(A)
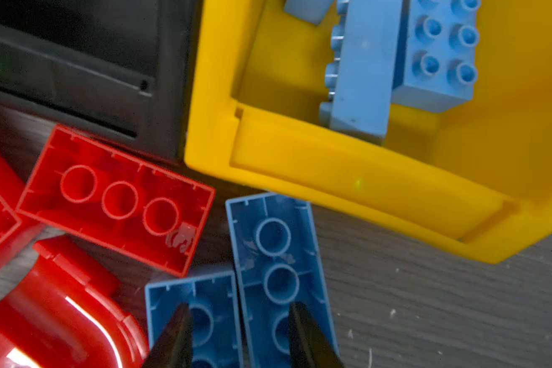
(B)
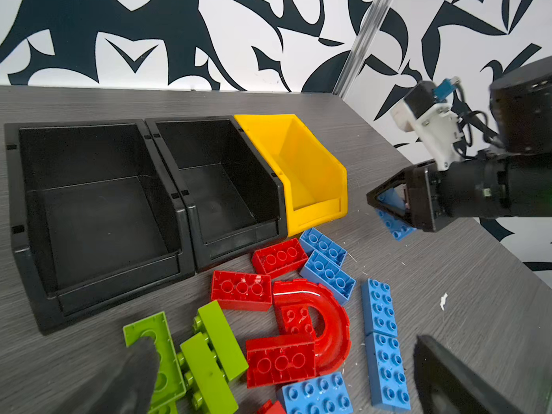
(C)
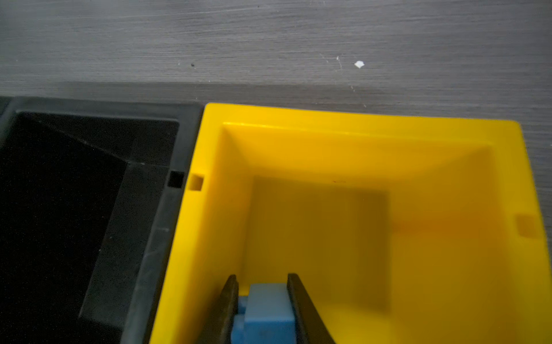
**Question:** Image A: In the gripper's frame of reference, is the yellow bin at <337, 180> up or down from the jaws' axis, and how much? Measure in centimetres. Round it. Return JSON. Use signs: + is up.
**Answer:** {"up_cm": 4}

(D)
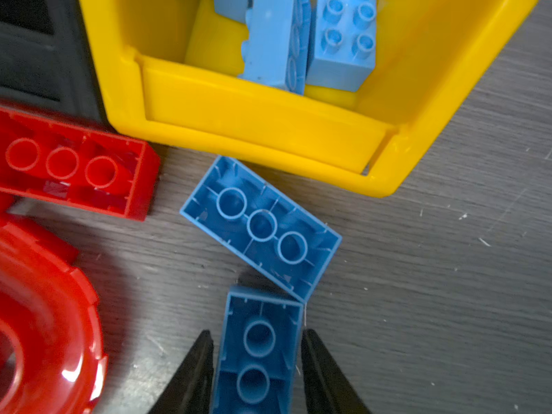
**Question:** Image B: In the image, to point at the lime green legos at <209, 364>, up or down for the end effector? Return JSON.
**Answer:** {"value": "down"}

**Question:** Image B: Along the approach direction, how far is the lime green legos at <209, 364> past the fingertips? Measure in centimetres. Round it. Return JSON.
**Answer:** {"value_cm": 8}

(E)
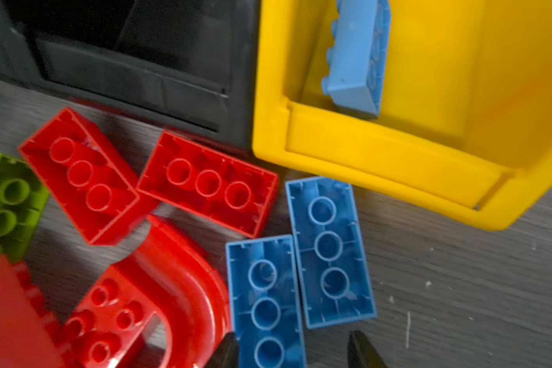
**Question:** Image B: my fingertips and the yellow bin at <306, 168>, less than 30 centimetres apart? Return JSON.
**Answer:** {"value": false}

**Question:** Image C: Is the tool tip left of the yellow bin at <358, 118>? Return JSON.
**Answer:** {"value": true}

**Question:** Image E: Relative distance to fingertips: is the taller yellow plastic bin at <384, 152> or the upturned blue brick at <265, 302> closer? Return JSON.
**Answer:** {"value": "upturned blue brick"}

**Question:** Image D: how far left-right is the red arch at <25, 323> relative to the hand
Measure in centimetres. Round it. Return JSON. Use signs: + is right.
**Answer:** {"right_cm": -9}

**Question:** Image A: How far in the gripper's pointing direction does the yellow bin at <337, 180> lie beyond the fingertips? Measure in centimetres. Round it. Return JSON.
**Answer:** {"value_cm": 2}

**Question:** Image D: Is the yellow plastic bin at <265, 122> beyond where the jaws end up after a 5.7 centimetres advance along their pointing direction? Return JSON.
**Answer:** {"value": false}

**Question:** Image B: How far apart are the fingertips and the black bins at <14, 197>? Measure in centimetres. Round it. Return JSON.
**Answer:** {"value_cm": 25}

